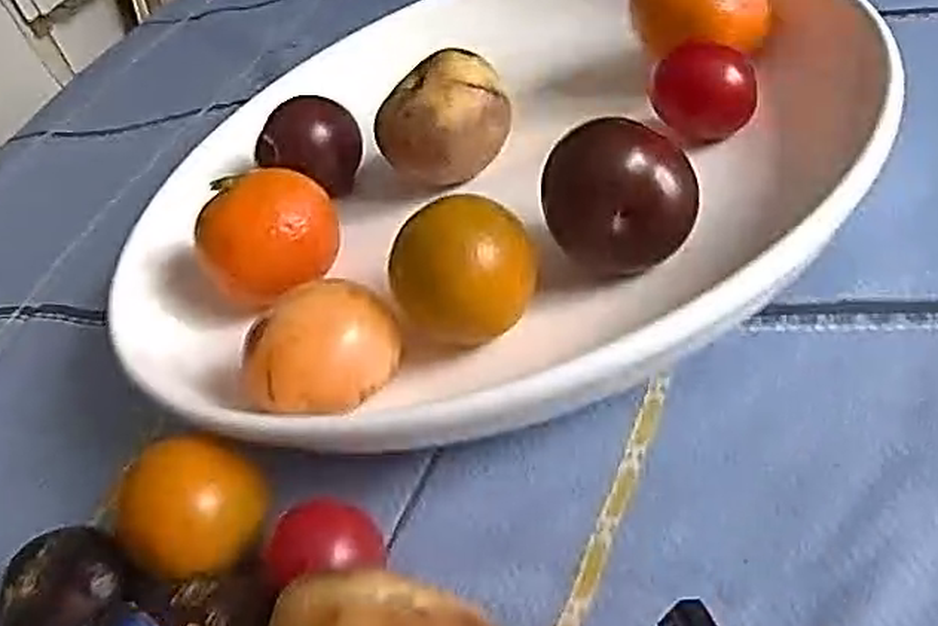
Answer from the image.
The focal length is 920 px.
> Is the round brown fruit at (616, 191) lost if only the right half of the frame is kept?
no
> Which side of the photo is the round brown fruit at (616, 191) not on, left or right?
left
